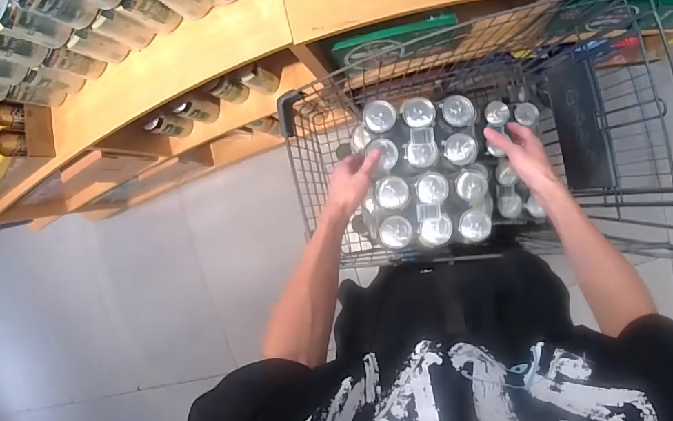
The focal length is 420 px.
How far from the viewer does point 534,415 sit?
0.28 metres

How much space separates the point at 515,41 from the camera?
0.77 meters

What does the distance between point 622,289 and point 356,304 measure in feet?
1.20

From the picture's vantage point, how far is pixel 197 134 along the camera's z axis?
108.5 cm

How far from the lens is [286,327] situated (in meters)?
0.45

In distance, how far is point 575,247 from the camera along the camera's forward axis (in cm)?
45.0

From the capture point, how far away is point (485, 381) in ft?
1.06

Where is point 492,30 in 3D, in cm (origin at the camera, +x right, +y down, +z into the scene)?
(26.4, -33.6, 68.2)

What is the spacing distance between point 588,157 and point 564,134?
0.09 meters

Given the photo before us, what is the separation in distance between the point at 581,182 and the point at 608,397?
1.943ft

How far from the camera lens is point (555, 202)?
49.3 cm

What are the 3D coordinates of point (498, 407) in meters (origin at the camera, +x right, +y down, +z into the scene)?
(0.126, 0.156, 0.293)

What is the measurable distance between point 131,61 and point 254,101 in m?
0.37

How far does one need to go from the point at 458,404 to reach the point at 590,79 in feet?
2.19

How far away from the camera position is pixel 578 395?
28.1 centimetres

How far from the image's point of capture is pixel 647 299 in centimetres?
37.0

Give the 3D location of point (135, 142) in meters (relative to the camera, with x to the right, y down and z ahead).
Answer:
(-0.510, -0.182, 0.975)

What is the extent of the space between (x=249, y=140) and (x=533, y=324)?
1143 millimetres
